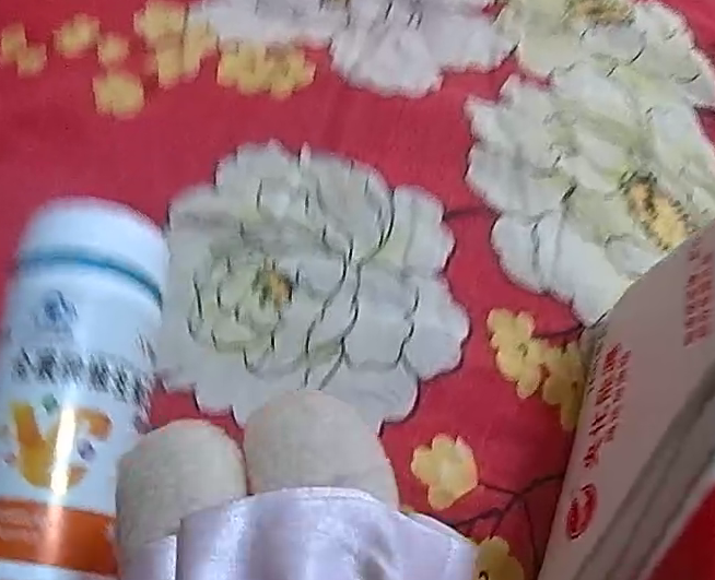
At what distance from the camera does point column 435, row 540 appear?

about 95mm

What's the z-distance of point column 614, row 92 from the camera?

about 309mm

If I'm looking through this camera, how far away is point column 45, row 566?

about 134mm

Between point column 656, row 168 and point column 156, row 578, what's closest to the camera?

point column 156, row 578

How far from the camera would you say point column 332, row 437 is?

about 105mm

